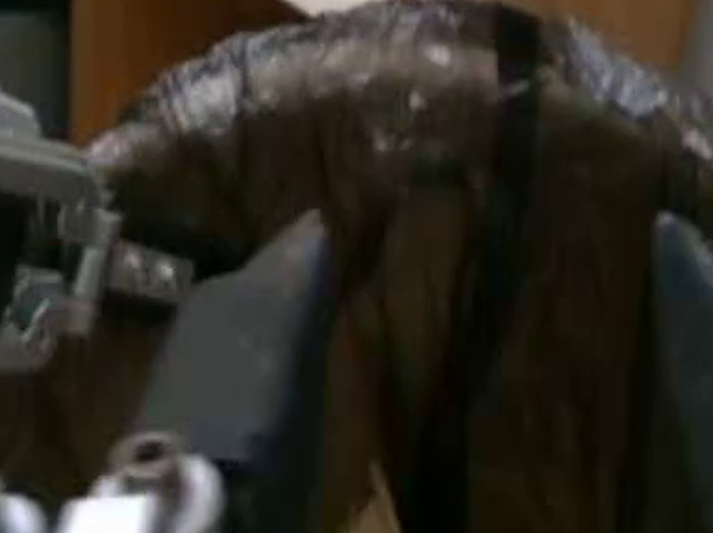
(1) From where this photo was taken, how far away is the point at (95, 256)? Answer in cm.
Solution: 22.2 cm.
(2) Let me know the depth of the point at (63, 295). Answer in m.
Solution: 0.223 m.
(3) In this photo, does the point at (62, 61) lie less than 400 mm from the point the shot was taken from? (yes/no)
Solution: No.
